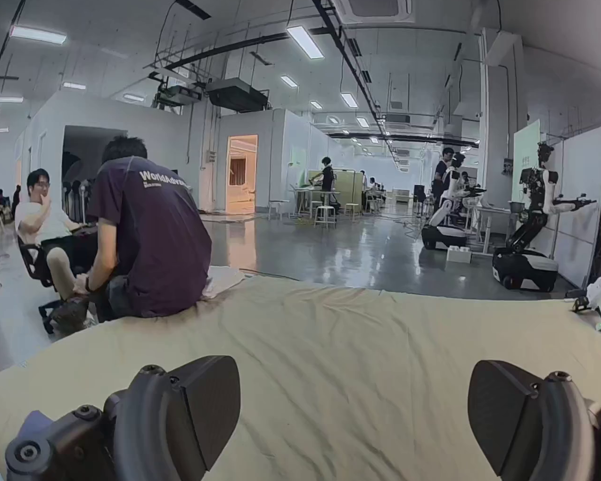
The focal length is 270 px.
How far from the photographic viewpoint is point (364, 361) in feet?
1.815

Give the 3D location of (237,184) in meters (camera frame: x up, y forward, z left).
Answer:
(1.625, 7.731, 1.897)

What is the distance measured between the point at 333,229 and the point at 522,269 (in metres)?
3.754

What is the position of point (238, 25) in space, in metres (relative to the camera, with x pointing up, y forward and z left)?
(4.744, 4.697, 1.668)

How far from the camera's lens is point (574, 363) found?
14.51 inches

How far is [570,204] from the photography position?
159.3 centimetres

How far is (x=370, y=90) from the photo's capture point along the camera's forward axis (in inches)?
274.32

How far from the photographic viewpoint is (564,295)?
168.2 cm

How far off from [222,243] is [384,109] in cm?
614.5

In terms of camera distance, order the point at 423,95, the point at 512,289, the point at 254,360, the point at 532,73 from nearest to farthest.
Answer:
the point at 254,360, the point at 512,289, the point at 532,73, the point at 423,95

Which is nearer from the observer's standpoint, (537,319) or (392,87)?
(537,319)

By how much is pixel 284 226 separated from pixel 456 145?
4938mm

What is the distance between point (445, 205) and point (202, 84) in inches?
260.18

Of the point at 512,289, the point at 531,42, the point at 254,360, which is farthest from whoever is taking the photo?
the point at 531,42

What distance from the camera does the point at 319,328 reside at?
71.5cm

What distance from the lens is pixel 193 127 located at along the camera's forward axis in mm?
6930

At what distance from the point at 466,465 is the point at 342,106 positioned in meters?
8.263

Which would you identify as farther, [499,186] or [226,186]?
[226,186]

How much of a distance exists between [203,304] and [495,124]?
6298 mm

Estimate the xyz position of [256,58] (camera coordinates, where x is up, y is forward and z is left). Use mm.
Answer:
(4724, 6015, 1391)

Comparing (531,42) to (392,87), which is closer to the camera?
(531,42)

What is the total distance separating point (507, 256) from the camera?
6.772ft

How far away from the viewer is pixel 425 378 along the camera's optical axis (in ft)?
1.541
